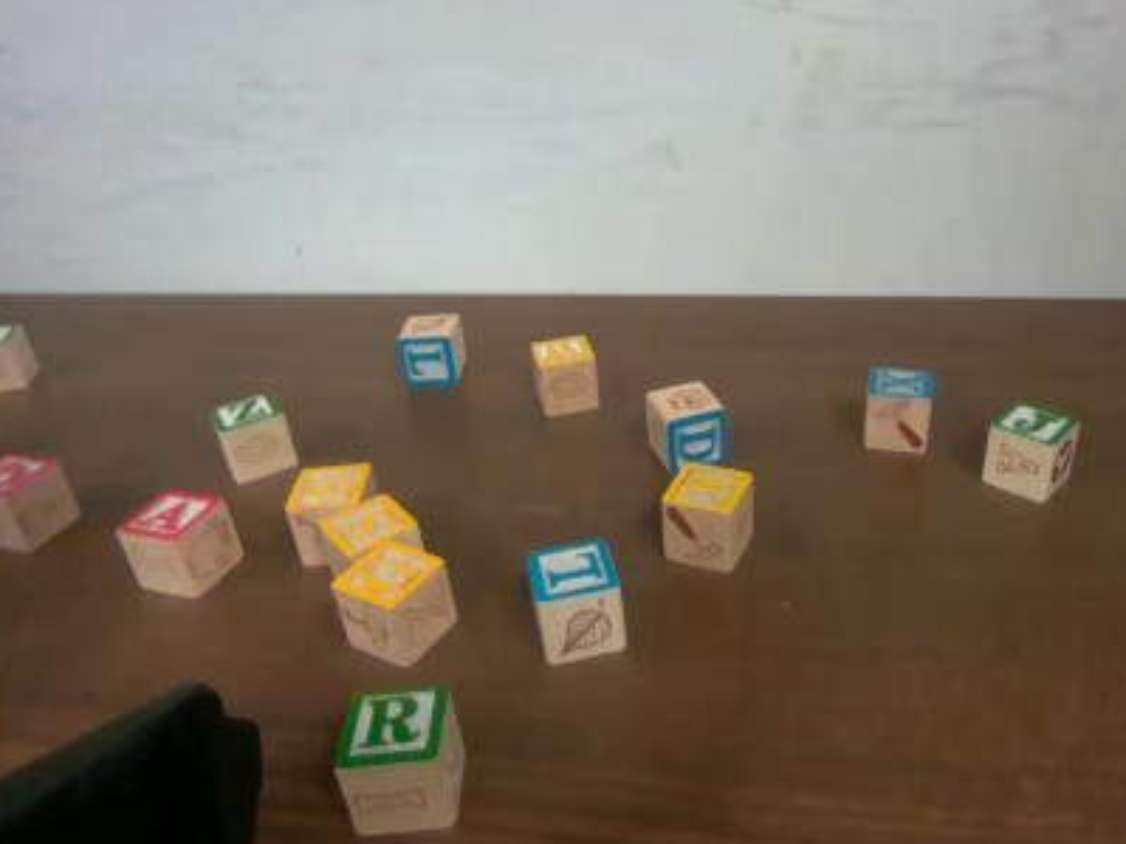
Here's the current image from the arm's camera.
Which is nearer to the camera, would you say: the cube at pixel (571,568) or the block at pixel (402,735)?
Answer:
the block
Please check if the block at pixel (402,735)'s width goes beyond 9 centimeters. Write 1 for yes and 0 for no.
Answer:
0
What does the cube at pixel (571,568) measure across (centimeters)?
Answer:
2.9 centimeters
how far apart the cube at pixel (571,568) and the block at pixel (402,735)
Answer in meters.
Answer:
0.086 meters
